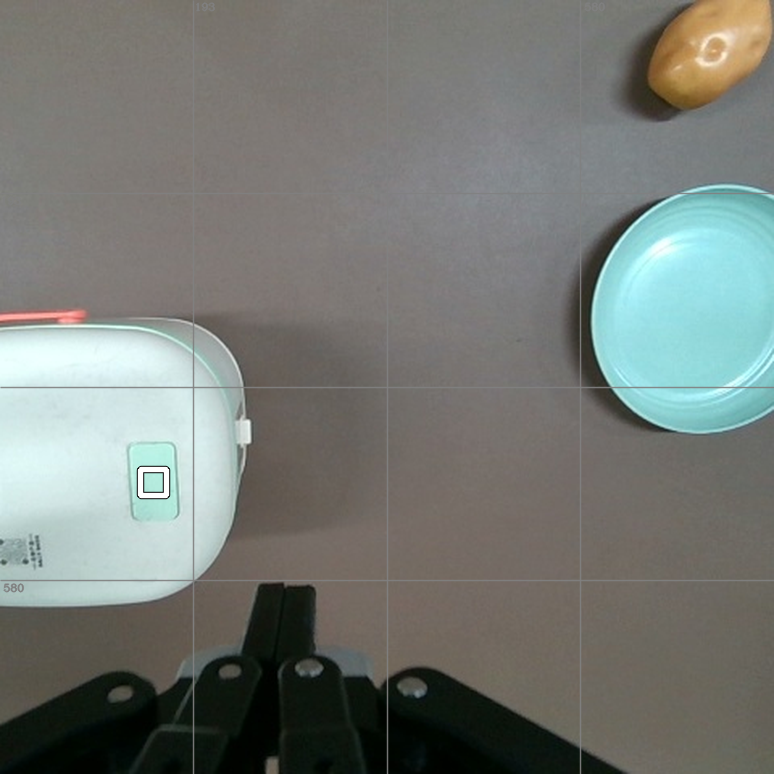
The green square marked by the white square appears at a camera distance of 34 cm.
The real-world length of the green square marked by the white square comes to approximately 4 cm.
